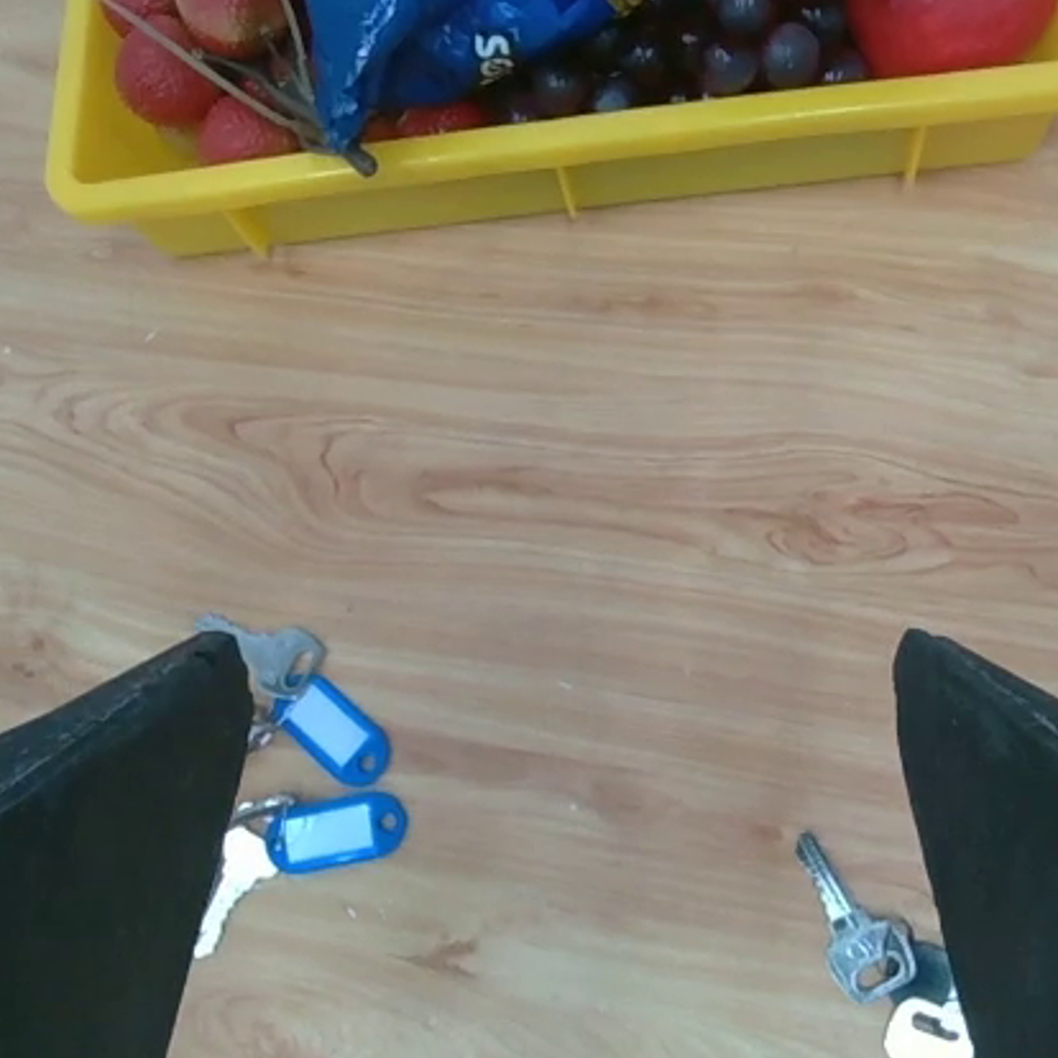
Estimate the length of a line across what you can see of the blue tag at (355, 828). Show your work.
True span ≈ 4.8 cm
Edges: (270, 844), (408, 819)
Span in pixels = √((408 − 270)² + (844 − 819)²) = 140 px
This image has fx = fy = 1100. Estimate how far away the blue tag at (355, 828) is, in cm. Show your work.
Depth = focal length × true span ÷ span in pixels = 1100 × 4.8 ÷ 140 = 37.7 cm
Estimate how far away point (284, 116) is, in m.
0.390
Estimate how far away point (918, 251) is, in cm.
40.2
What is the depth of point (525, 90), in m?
0.382
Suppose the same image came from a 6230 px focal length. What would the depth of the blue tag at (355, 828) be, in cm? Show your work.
Depth = focal length × true span ÷ span in pixels = 6230 × 4.8 ÷ 140 = 213.6 cm
